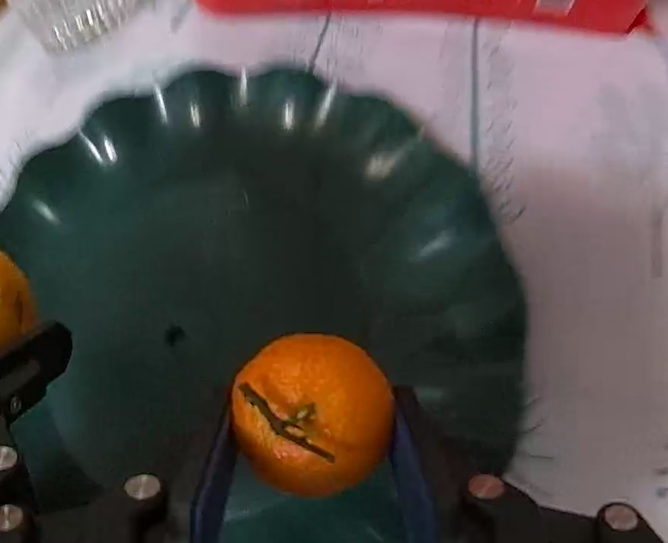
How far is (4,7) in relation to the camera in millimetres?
311

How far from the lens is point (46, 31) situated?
24.3 centimetres

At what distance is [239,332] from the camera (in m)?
0.167

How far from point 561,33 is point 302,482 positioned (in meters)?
0.265

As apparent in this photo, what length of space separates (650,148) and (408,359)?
167 mm

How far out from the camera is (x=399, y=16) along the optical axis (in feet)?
0.766

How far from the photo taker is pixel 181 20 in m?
0.253

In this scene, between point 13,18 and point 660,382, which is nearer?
point 660,382

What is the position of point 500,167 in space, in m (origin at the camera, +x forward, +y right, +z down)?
(0.192, 0.073, -0.046)

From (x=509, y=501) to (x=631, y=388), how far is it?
11.9cm

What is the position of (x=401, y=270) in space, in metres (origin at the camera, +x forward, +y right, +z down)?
(0.167, 0.024, 0.000)

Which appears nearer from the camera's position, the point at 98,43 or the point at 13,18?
the point at 98,43

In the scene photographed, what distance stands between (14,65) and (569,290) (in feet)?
1.252

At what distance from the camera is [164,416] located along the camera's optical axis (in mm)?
158

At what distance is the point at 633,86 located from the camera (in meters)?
0.205

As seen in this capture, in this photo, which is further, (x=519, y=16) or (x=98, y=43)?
(x=98, y=43)

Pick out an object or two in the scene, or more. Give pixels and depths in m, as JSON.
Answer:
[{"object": "plate", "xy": [234, 211], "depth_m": 0.185}, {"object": "smaller orange tangerine", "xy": [312, 414], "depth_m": 0.094}]

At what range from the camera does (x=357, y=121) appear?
0.596 ft
